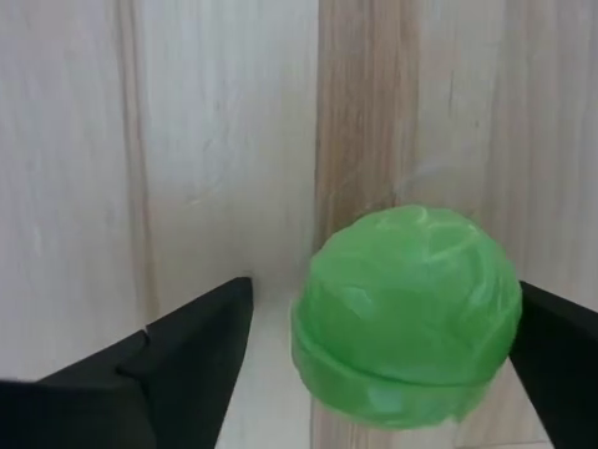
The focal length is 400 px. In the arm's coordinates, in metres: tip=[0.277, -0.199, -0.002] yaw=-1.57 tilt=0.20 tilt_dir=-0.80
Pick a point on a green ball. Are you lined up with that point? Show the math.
Green ball: at (405, 317)
Spot straight below the gripper: (376, 298)
Offset right in the picture ≈ -0.003 m
Offset up in the picture ≈ 0.009 m (measured parallel to the ground, though from here the point appears below the landing spot)
Picture right, in the arm's axes = (cos(yaw), sin(yaw)) = (cos(-1.57), sin(-1.57)) = (0.001, -1.000)
Picture up, in the arm's axes = (-sin(yaw), cos(yaw)) = (1.000, 0.001)
Move = offset right × picture right + offset up × picture up = -0.003 × (0.001, -1.000) + 0.009 × (1.000, 0.001) = (0.009, 0.003) m
Goal = tip + move = (0.277, -0.199) + (0.009, 0.003) = (0.286, -0.196) m
Length of the move = √(0.009² + 0.003²) = 0.009 m
Lined up (within 0.02 m)? 0.009 < 0.02, so yes
